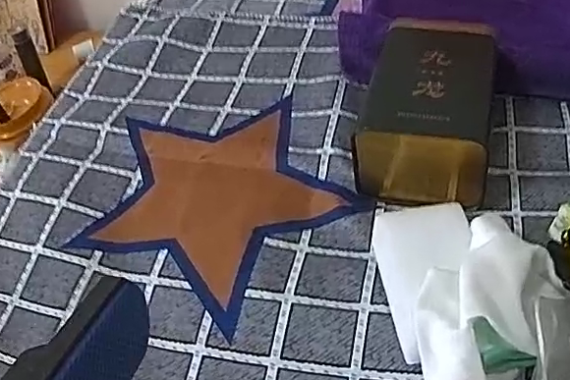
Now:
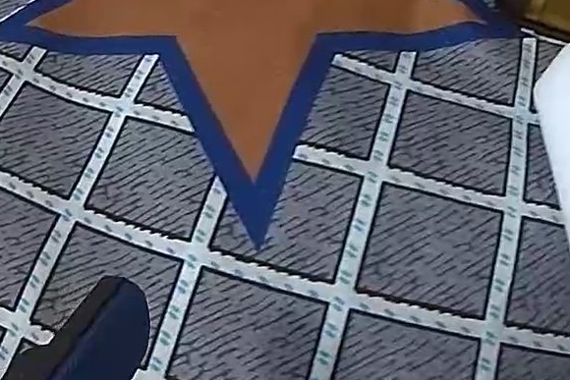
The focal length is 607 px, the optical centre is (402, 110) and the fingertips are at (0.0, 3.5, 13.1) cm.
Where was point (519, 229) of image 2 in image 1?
[367, 318]
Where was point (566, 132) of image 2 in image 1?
[384, 264]
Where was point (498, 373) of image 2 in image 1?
out of view
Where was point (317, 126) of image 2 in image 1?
[256, 278]
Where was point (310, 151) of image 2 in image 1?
[253, 292]
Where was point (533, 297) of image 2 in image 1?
[376, 353]
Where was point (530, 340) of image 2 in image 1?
[376, 376]
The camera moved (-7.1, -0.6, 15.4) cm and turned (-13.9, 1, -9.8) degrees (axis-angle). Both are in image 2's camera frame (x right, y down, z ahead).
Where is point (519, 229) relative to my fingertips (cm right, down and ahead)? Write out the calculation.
In image 1: (367, 318)
Lens distortion: small
With the camera's turn undone = (367, 318) rotated by (13.9, -1, 9.8) degrees = (337, 155)
Shift in x = 337 - 519 = -182 px
Pixels from centre = 337 - 402 = -65 px
Depth = (focal length * move right - pixels from centre * move ahead) / shift = (607 * (-7.1) - (-65) * 15.4) / (-182) = (-4309.7 - (-1001)) / (-182) = -3308.7 / (-182) = 18.2 cm
Right of the camera: about 3.6 cm
Down from the camera: about 3.7 cm
From the fingertips = (right, down, depth) - fingertips = (3.6, 3.7, 18.2) - (0.0, 3.5, 13.1) = (3.6, 0.2, 5.1) cm
Between the fingers? no
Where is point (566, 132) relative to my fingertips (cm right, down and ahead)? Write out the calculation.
In image 1: (384, 264)
Lens distortion: small
With the camera's turn undone = (384, 264) rotated by (13.9, -1, 9.8) degrees = (361, 108)
Shift in x = 361 - 566 = -205 px
Pixels from centre = 361 - 402 = -41 px
Depth = (focal length * move right - pixels from centre * move ahead) / shift = (607 * (-7.1) - (-41) * 15.4) / (-205) = (-4309.7 - (-631.4)) / (-205) = -3678.3 / (-205) = 17.9 cm
Right of the camera = (x - centre x) * depth / focal length = (566 - 402) * 17.9 / 607 = 4.8 cm
Down from the camera = (y - centre y) * depth / focal length = (132 - 110) * 17.9 / 607 = 0.6 cm
From the fingertips = (right, down, depth) - fingertips = (4.8, 0.6, 17.9) - (0.0, 3.5, 13.1) = (4.8, -2.9, 4.8) cm
Between the fingers? no
